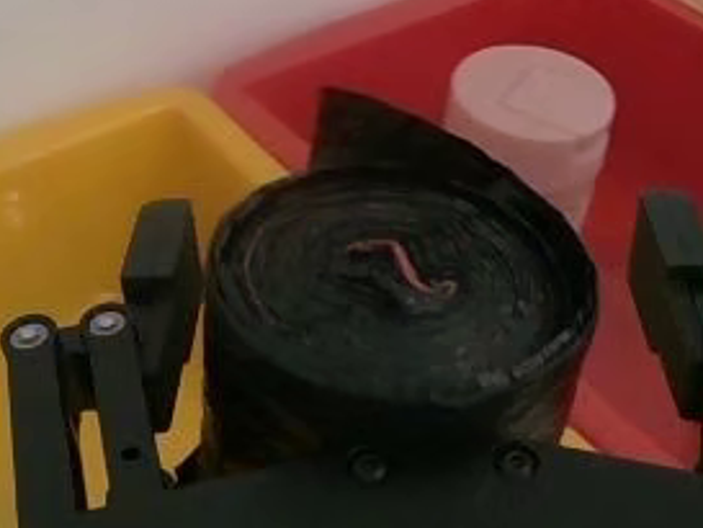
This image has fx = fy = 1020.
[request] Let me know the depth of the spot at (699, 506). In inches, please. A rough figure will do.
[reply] 5 inches
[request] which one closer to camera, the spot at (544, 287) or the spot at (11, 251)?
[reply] the spot at (544, 287)
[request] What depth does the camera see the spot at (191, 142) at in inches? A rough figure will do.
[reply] 12 inches
